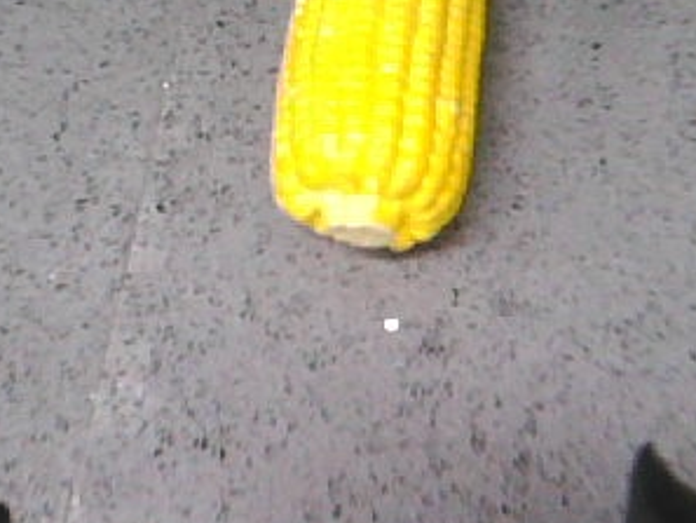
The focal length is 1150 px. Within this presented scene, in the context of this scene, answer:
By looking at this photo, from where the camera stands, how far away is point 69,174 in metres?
0.320

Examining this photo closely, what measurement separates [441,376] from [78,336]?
9.6 cm

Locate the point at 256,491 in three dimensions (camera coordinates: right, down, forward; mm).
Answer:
(-23, 57, 286)

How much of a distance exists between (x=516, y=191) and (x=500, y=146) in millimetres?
14

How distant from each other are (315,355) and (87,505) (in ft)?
0.224

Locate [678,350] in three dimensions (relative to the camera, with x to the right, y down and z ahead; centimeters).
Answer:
(8.4, 2.3, 30.0)

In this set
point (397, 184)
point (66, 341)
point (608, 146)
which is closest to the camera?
point (397, 184)

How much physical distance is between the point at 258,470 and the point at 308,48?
106 millimetres

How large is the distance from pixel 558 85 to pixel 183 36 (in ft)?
0.358

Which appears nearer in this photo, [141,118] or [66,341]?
[66,341]

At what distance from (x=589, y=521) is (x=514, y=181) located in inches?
3.65

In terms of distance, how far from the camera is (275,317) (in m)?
0.303

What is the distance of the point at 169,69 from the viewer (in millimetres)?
332

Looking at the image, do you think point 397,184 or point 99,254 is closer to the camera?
point 397,184

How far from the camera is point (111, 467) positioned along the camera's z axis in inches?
11.34

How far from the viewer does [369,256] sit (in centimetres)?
31.0

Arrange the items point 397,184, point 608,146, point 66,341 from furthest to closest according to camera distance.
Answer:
point 608,146 > point 66,341 > point 397,184

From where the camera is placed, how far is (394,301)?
0.305 m

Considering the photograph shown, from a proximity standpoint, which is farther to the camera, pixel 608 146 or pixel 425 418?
pixel 608 146

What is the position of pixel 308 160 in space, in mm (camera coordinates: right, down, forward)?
(-10, -24, 278)

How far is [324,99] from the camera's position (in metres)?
0.279

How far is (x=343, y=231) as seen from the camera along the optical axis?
0.927ft

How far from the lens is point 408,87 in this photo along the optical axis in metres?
0.279
